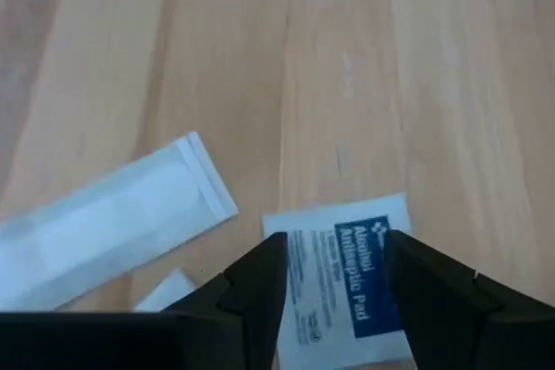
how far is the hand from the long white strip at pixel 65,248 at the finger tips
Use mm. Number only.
92

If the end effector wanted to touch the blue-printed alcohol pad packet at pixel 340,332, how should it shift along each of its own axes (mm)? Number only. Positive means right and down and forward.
[2, 28, -11]

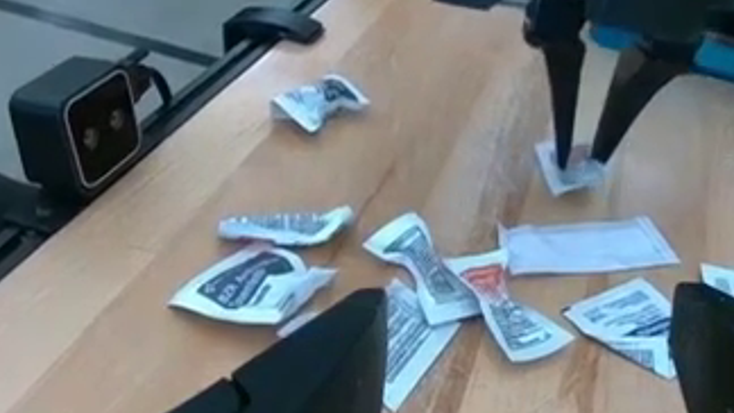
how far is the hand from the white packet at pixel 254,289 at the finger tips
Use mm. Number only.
204

